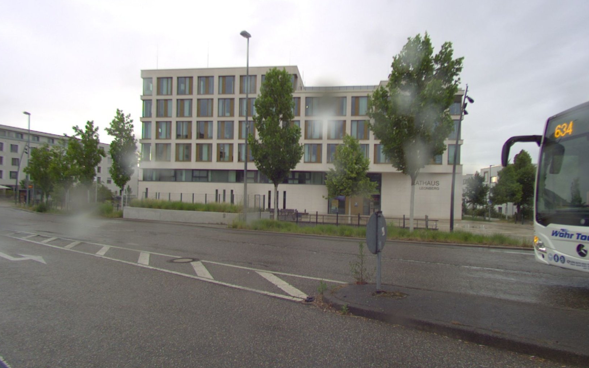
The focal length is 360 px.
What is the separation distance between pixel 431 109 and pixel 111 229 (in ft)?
50.9

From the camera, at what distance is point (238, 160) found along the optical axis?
177 feet

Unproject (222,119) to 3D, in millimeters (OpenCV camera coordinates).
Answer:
(-10573, -9261, 53396)

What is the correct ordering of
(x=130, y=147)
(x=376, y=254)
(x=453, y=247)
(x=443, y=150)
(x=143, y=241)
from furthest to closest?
(x=130, y=147) → (x=443, y=150) → (x=143, y=241) → (x=453, y=247) → (x=376, y=254)

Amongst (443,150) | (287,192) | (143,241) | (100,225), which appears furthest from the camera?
(287,192)

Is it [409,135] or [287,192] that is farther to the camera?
[287,192]

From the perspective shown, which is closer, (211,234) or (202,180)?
(211,234)

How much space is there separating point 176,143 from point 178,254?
4745cm

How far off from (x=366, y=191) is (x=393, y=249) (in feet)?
59.1

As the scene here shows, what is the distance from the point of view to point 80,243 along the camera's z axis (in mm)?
12300

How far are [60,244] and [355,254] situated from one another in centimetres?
1009

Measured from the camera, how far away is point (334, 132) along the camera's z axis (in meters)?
51.7

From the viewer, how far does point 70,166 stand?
32070 millimetres

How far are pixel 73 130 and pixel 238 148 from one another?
2685 cm

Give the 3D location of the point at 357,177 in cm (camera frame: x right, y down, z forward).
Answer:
(490, -48, 2833)

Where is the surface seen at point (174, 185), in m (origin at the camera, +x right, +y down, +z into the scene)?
(-18.01, 0.23, 54.04)

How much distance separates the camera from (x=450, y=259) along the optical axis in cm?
893

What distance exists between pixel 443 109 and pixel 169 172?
47261 millimetres

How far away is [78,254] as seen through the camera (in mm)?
9691

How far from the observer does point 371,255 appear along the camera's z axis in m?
9.69

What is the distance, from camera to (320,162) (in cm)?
5170

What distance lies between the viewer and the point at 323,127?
51.5 m
